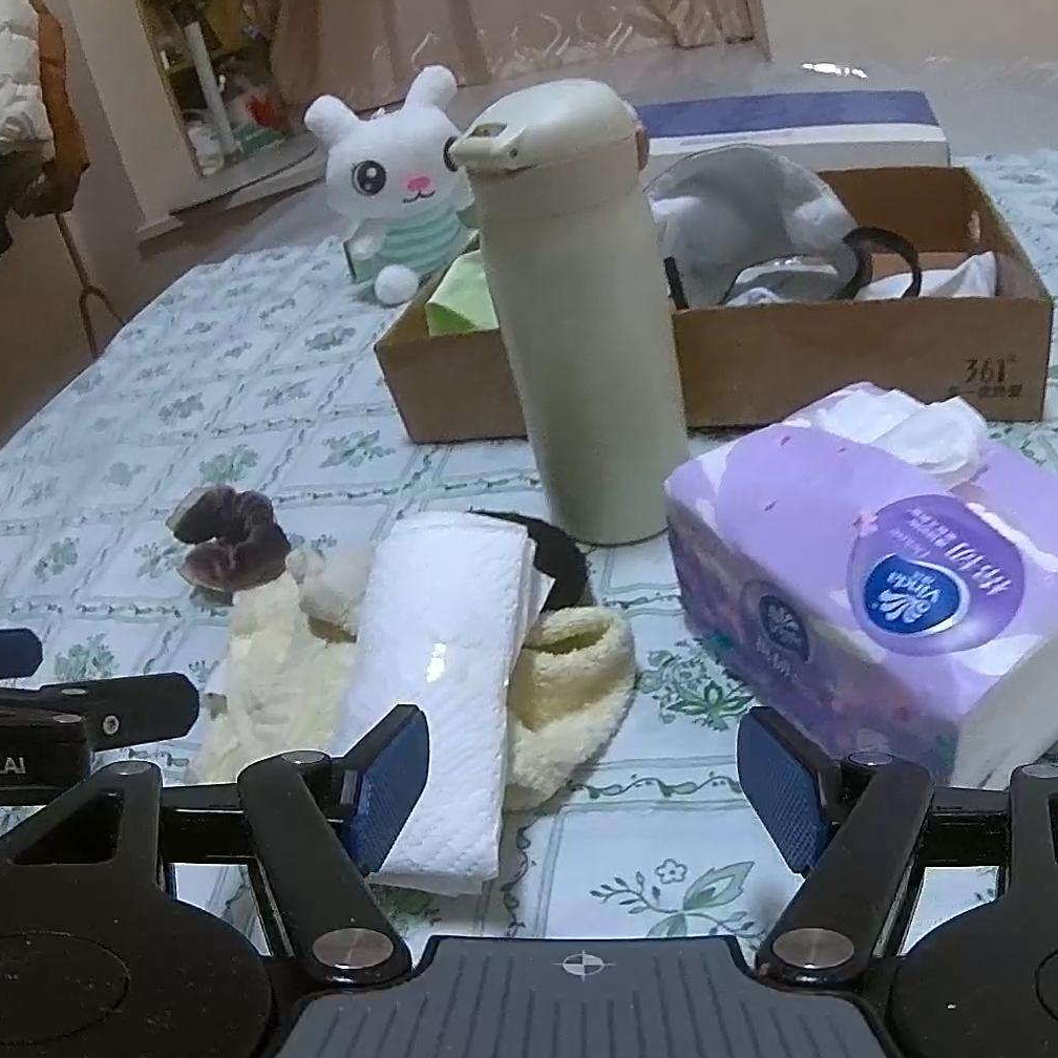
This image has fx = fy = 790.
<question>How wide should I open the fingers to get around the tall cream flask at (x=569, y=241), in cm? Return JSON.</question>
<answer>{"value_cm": 6.4}</answer>
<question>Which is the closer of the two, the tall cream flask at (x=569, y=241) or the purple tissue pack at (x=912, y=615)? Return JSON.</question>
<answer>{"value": "purple tissue pack"}</answer>
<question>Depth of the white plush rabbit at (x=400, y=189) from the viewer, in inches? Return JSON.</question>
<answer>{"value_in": 22.4}</answer>
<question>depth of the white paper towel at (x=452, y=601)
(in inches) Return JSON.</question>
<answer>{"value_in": 9.4}</answer>
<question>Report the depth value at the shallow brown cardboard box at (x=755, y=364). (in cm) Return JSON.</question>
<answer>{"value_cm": 34.8}</answer>
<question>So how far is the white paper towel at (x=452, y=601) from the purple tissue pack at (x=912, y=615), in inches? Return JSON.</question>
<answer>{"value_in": 5.3}</answer>
